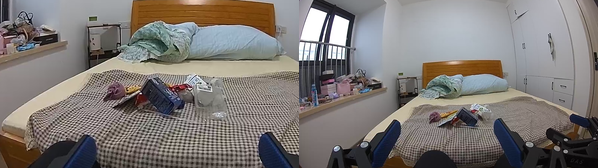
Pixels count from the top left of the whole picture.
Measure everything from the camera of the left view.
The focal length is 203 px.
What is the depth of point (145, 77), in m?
1.132
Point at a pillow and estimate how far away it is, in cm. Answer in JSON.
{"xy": [231, 43], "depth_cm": 167.3}
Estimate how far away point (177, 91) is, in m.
0.813
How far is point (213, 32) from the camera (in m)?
1.780
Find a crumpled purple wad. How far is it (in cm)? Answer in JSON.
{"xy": [114, 90], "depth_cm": 81.7}
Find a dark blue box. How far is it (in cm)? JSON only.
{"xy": [163, 95], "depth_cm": 64.6}
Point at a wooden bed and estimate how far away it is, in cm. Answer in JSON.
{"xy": [205, 12], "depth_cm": 226.0}
